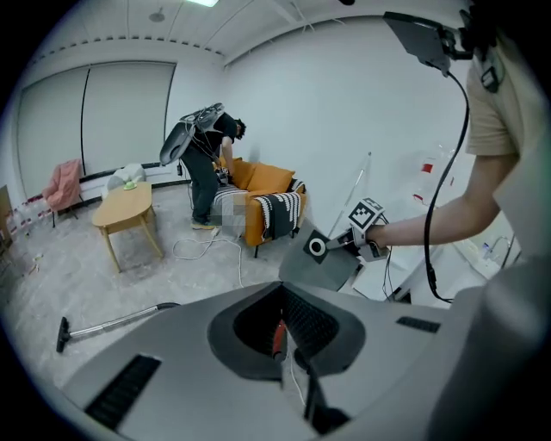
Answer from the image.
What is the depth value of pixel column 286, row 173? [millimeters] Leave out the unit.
1251
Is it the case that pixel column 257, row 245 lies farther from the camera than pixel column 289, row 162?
No
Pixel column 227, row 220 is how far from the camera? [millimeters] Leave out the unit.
1123
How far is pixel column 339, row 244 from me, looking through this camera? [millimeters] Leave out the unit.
356
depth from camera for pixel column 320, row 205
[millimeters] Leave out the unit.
1334
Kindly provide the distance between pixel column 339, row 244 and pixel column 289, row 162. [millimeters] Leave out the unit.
1326
